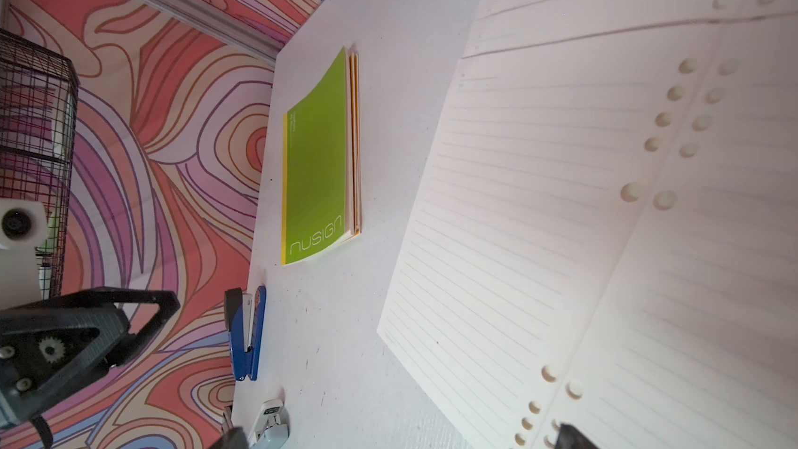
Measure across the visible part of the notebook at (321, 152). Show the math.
Real span ~ 21.3 cm
Edge pixels: (321, 78), (321, 251)
Span in the image = 251 - 78 = 173 px
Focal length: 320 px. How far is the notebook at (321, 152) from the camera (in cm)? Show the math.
Depth = focal length * real span / span in the image = 320 * 21.3 / 173 = 39.4 cm
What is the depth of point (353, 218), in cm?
32.8
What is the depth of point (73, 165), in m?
0.52
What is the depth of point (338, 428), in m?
0.32
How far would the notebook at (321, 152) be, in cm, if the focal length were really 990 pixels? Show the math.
Depth = focal length * real span / span in the image = 990 * 21.3 / 173 = 121.9 cm
